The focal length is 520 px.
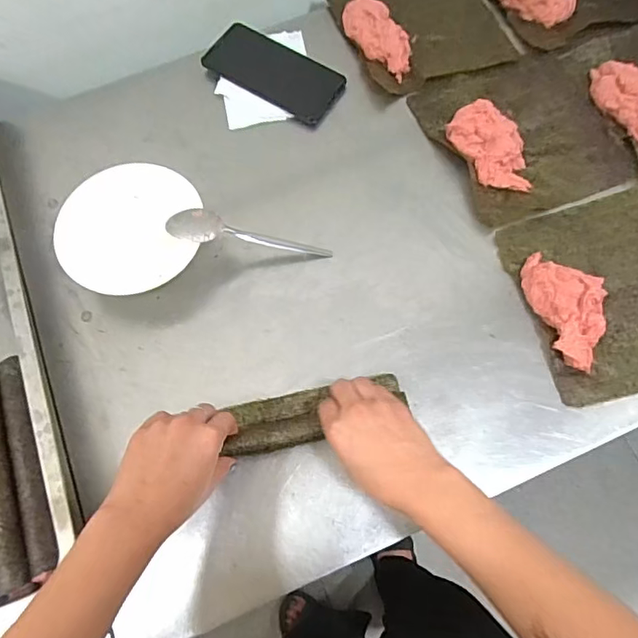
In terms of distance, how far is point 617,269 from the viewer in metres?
0.524

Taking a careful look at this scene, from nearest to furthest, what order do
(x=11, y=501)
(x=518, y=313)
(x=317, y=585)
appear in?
(x=11, y=501) < (x=518, y=313) < (x=317, y=585)

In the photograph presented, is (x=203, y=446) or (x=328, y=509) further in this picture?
(x=328, y=509)

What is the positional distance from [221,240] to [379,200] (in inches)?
6.96

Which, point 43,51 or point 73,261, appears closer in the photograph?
point 73,261

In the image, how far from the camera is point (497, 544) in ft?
1.106

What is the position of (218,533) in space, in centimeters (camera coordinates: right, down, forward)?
(-8.8, 18.8, 45.5)

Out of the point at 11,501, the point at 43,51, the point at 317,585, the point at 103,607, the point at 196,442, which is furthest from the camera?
the point at 317,585

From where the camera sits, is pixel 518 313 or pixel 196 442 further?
pixel 518 313

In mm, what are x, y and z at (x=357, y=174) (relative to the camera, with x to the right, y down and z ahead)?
(43, -162, 582)

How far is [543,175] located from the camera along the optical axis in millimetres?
571

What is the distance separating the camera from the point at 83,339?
520mm

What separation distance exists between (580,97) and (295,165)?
1.096 ft

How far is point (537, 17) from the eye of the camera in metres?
0.633

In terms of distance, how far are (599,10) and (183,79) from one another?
0.515m

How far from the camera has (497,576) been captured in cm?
32.7

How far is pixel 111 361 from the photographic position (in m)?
0.511

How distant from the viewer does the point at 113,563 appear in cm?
32.5

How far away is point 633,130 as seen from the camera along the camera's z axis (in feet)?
1.858

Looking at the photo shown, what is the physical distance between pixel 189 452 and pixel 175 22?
53.4 cm

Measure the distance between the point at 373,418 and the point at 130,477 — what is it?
185mm

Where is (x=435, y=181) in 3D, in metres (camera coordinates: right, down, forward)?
(0.127, -0.150, 0.568)

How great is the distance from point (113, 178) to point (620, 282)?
1.725ft
